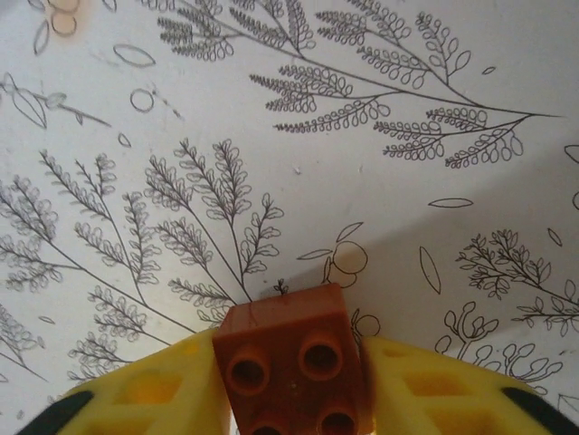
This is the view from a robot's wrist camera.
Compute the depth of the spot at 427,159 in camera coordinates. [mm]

90

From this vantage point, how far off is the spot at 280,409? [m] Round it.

0.08

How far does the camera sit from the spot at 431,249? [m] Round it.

0.09

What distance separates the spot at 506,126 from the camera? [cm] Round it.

9

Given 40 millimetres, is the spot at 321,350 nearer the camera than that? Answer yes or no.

No

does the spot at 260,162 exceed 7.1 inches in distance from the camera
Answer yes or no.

No

